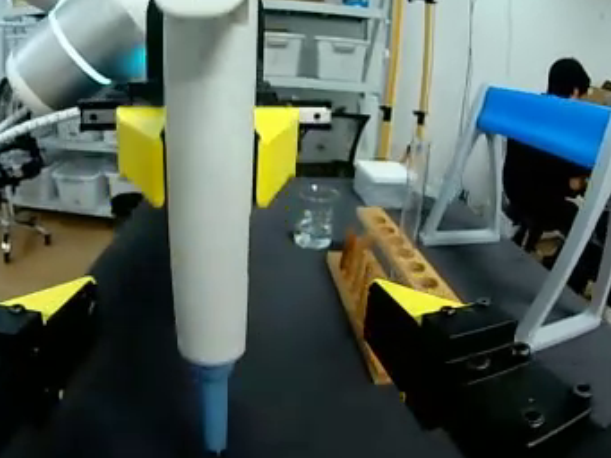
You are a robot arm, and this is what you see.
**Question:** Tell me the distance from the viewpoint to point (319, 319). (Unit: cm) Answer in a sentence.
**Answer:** Looking through the camera, point (319, 319) is about 41.8 cm away.

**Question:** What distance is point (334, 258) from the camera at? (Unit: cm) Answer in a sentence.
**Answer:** The camera sees point (334, 258) at a depth of 52.8 cm.

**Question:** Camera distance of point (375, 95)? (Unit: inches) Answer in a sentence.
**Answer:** Along the camera's viewing axis, point (375, 95) is 80.6 in out.

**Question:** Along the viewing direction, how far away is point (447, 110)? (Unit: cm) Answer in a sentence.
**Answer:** In this image, the depth of point (447, 110) is roughly 256.3 cm.

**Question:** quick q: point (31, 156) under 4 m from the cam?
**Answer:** yes

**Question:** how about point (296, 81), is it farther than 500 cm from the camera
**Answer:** no

